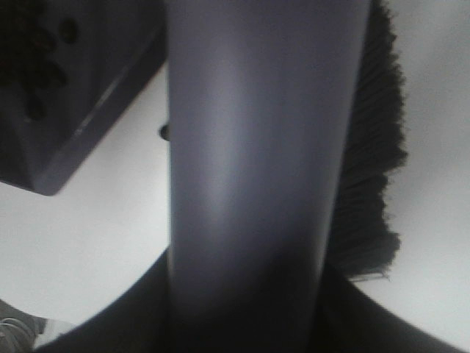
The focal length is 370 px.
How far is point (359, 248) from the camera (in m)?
0.139
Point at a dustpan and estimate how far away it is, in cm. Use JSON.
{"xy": [81, 95], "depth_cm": 13.9}
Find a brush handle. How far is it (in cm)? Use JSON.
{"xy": [258, 161], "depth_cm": 6.4}
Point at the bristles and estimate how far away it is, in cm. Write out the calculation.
Pixel: (367, 184)
Opposite edges: (359, 276), (394, 52)
Size in pixels = sqrt((394 - 359)^2 + (276 - 52)^2) = 227 px
True size: about 8.3 cm
Depth = focal length * true size / size in pixels = 370 * 8.3 / 227 = 13.5 cm
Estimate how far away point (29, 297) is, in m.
0.200
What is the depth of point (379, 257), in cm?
13.9
